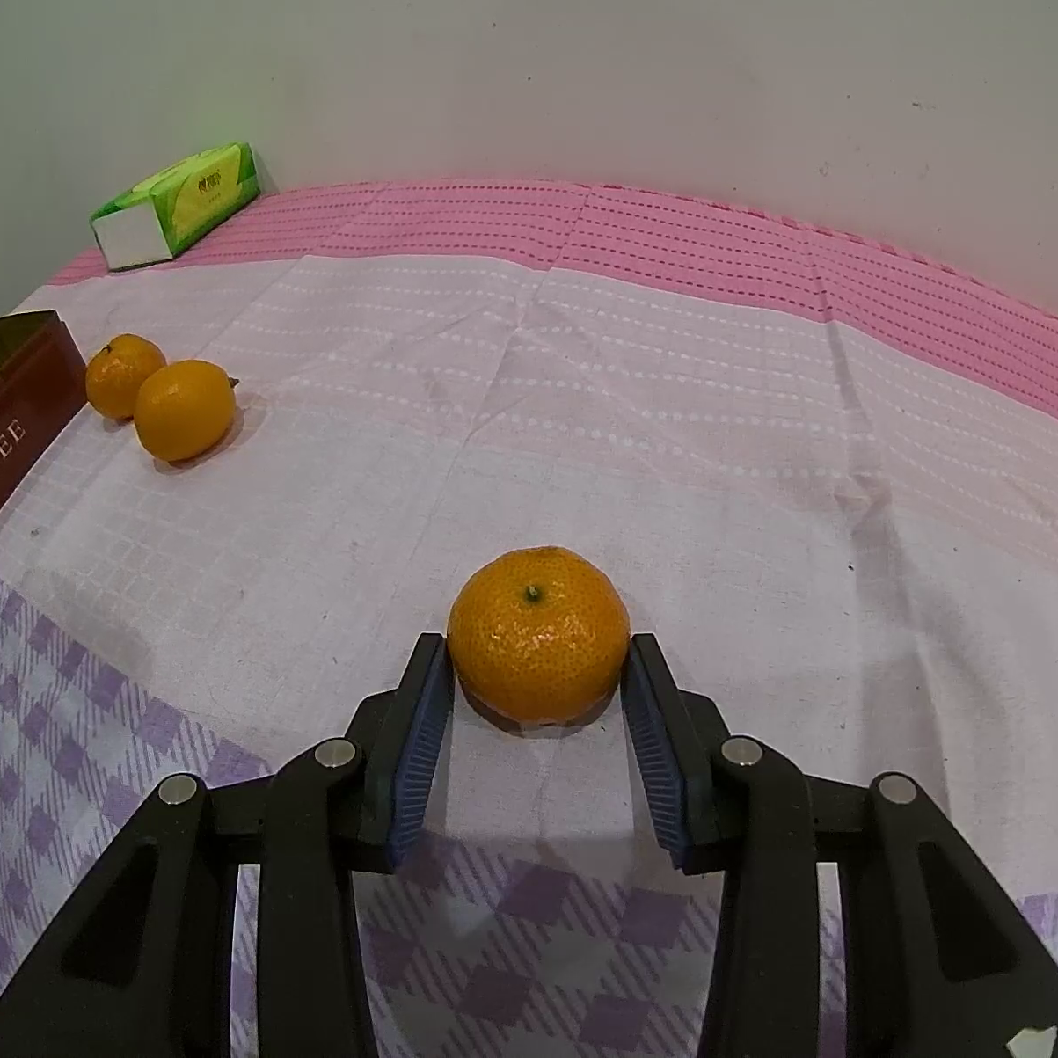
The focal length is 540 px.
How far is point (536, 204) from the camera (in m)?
0.315
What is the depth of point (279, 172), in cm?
38.0
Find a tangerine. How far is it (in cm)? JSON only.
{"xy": [539, 638], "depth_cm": 10.0}
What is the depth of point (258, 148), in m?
0.361
